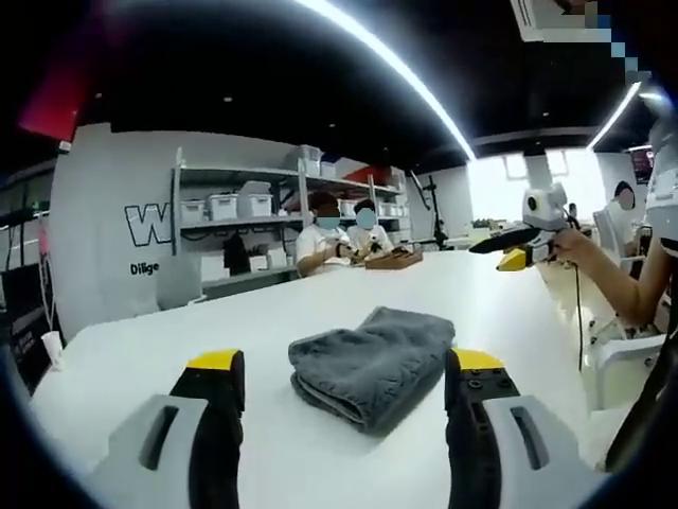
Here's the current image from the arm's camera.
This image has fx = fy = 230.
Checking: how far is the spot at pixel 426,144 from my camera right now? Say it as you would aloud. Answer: Four hundred thirty-nine centimetres.
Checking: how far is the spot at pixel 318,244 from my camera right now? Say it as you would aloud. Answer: One hundred sixty-three centimetres.
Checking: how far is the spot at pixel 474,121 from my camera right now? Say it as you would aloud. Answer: Three hundred thirty-one centimetres.
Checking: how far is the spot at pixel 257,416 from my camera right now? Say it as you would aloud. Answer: Twenty-one centimetres.
